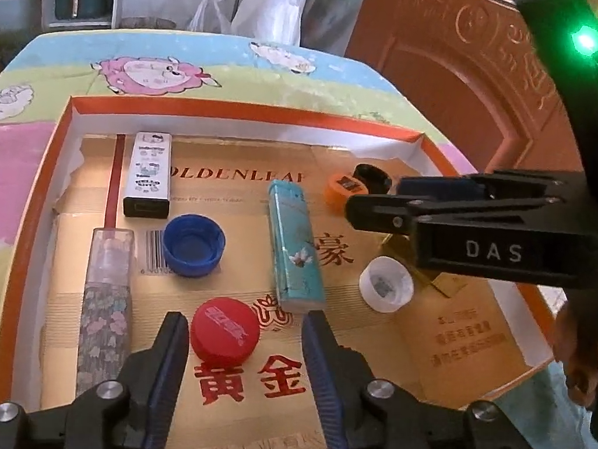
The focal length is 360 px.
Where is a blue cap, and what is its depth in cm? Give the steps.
Location: (193, 244)
Endpoints: (162, 246), (224, 246)
Span in the image = 224 − 162 = 62 px
Actual span ≈ 3.0 cm
Depth = focal length × actual span ÷ span in the image = 360 × 3.0 ÷ 62 = 17.4 cm
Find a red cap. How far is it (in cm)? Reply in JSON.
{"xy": [225, 335], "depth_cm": 14.4}
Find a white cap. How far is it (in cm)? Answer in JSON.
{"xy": [386, 285], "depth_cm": 18.7}
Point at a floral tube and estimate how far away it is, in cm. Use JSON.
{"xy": [106, 305], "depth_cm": 13.1}
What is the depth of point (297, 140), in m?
0.277
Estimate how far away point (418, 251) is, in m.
0.119
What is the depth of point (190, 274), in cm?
16.8
